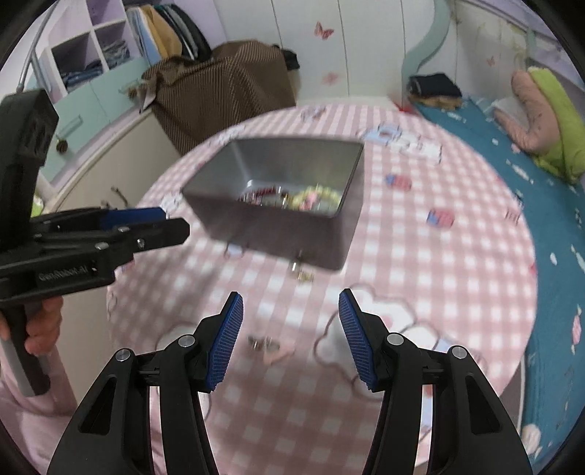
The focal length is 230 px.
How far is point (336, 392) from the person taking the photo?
12.5cm

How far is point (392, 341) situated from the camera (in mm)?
72

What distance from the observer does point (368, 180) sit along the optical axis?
24.1 centimetres

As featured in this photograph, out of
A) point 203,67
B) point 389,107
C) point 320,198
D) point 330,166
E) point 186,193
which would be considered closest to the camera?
point 186,193

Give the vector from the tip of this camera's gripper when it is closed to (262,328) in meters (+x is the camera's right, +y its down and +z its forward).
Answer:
(-0.021, 0.029, 0.036)

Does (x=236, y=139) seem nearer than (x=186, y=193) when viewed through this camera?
No

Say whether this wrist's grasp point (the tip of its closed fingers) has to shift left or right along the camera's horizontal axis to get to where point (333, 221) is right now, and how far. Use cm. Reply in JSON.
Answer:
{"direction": "right", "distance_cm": 2.6}

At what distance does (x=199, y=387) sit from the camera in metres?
0.06

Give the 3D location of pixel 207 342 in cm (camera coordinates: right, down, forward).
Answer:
(-3.2, 3.9, 7.8)

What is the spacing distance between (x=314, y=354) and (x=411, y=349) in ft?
0.30

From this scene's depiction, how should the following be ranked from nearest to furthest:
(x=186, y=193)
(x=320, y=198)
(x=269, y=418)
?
(x=269, y=418)
(x=186, y=193)
(x=320, y=198)

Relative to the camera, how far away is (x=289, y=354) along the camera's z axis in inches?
5.83

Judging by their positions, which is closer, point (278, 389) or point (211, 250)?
point (278, 389)

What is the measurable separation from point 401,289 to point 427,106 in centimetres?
137.3

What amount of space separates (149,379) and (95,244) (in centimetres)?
6.3

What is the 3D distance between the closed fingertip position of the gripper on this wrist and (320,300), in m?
0.05

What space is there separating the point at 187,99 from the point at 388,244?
0.96 m

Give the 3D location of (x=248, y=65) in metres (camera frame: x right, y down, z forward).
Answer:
(-0.152, -0.681, 0.664)

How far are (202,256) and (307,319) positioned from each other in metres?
0.13

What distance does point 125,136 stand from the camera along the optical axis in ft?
2.12

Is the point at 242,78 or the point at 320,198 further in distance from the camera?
the point at 242,78

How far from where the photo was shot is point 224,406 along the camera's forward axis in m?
0.13

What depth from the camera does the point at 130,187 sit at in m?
0.71

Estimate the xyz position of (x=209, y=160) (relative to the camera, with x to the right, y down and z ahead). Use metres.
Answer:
(-0.079, -0.083, 0.208)

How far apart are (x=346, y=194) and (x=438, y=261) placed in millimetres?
109

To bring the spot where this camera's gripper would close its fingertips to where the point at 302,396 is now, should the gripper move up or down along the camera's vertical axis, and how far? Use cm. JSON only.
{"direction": "down", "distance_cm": 6.7}

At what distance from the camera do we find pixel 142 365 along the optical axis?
2.50 inches
